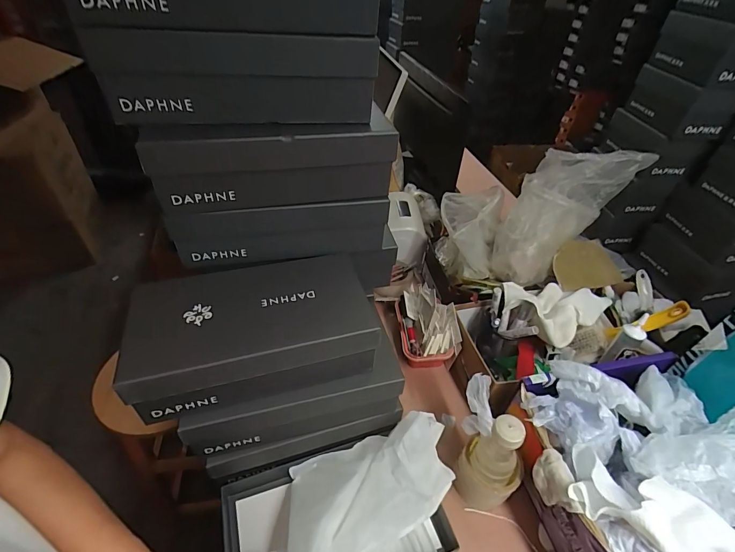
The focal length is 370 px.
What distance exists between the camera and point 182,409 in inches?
17.64

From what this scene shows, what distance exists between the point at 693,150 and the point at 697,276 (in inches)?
10.53

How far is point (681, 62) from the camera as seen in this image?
0.749 metres

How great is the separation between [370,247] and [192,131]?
0.945ft

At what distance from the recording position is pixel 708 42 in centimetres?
67.3

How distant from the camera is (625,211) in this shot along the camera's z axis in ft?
2.890

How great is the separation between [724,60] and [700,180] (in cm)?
22.8

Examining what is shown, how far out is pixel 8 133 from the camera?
134.9 cm

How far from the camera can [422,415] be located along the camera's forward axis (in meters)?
0.544

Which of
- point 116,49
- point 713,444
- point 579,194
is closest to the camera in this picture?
point 116,49

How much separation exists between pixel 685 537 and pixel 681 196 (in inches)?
27.76

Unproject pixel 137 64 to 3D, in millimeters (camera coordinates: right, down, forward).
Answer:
(-227, -209, 364)

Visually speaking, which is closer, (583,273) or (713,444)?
(713,444)

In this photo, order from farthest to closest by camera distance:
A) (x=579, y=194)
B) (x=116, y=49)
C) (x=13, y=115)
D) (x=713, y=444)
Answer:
(x=13, y=115) → (x=579, y=194) → (x=713, y=444) → (x=116, y=49)

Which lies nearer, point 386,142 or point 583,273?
point 386,142

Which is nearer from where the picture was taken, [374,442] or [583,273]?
[374,442]

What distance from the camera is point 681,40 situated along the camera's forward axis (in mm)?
742

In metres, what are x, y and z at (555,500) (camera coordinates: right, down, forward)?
(0.243, 0.290, 0.476)

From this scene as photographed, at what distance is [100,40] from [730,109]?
1.020 metres

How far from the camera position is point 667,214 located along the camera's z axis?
0.857 meters

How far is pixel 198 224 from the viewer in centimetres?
47.1

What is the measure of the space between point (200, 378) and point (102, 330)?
1673 mm

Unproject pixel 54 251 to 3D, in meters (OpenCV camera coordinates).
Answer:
(-1.367, -0.107, 1.610)
